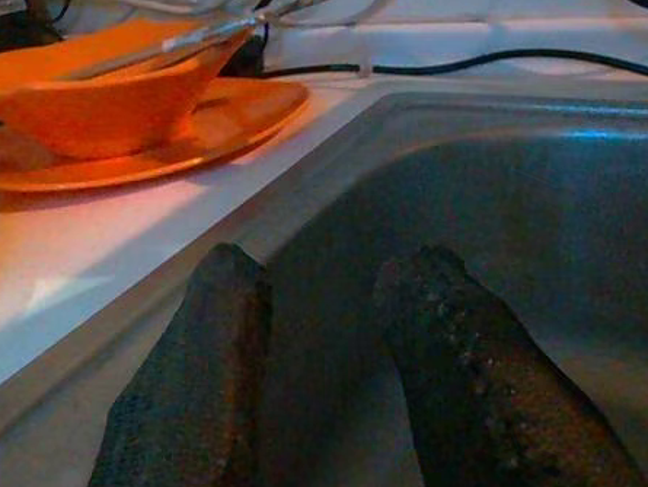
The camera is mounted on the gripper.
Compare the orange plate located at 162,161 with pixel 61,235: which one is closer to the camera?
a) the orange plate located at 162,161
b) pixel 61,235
b)
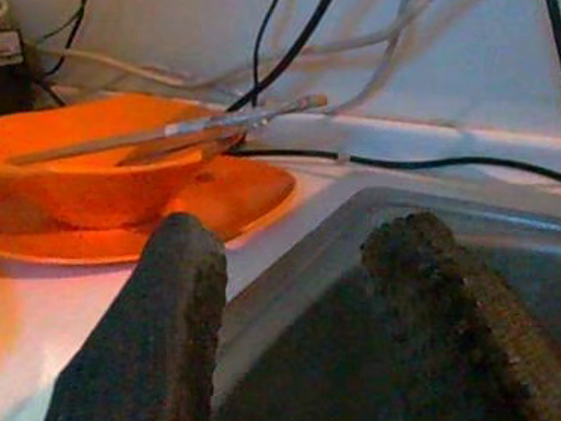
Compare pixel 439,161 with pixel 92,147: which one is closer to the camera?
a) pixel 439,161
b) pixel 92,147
b)
